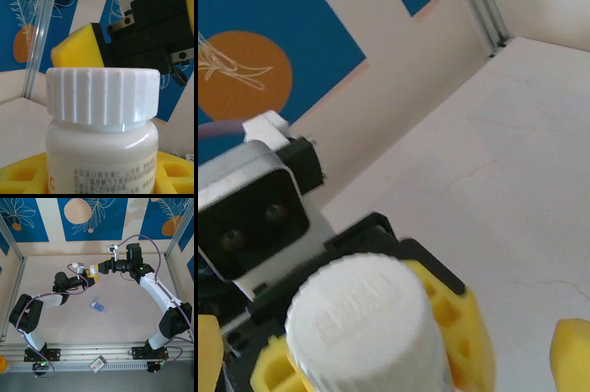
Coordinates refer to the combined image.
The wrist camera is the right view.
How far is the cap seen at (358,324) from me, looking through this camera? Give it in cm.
10.4 cm from the camera.
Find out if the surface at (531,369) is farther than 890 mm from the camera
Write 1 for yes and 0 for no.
0
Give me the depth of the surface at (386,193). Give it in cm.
Maybe 65.7 cm.
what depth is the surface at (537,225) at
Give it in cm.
About 47.3 cm from the camera.
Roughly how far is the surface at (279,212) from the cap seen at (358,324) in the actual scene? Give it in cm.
They're about 6.6 cm apart.
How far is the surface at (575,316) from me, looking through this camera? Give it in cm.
38.9 cm.
